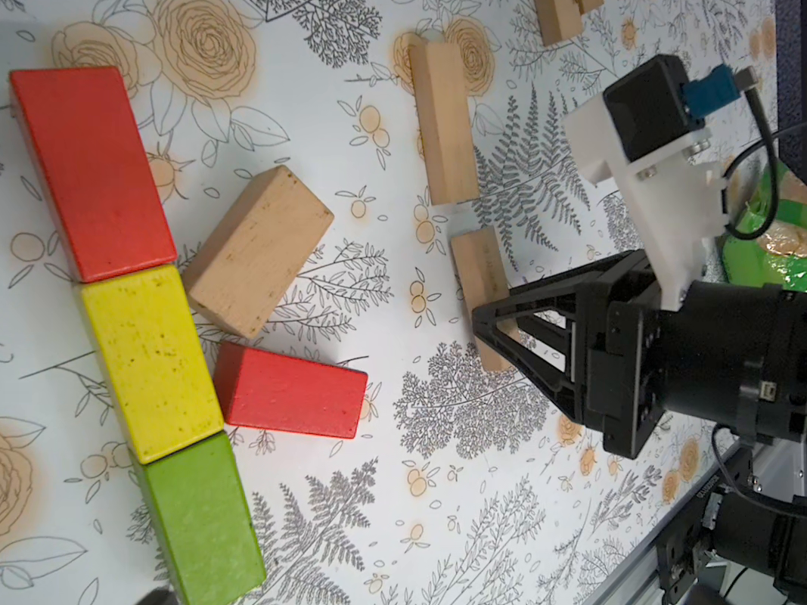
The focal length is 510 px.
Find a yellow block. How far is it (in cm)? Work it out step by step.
Position in the image: (151, 364)
Edges: (126, 275), (180, 449)
Apparent size = √((180 - 126)² + (449 - 275)²) = 182 px
Actual size ≈ 5.8 cm
Depth = focal length × actual size / apparent size = 510 × 5.8 / 182 = 16.3 cm
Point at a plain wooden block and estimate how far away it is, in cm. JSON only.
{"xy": [258, 249], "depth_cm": 19.2}
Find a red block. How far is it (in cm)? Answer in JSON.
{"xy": [89, 170], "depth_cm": 15.8}
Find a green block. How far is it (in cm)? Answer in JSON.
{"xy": [203, 525], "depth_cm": 18.6}
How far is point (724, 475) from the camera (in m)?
0.511
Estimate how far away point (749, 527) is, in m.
0.488
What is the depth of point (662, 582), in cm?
47.0
